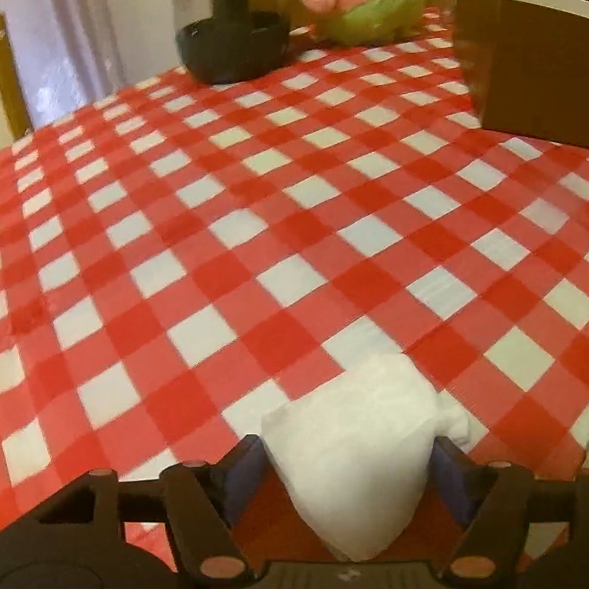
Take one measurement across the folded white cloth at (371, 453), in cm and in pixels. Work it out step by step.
True size ~ 5.5 cm
Opposite edges: (311, 392), (418, 500)
Size in the image = sqrt((418 - 311)**2 + (500 - 392)**2) = 152 px
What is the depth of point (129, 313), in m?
0.208
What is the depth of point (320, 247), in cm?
23.6
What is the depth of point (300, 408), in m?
0.152
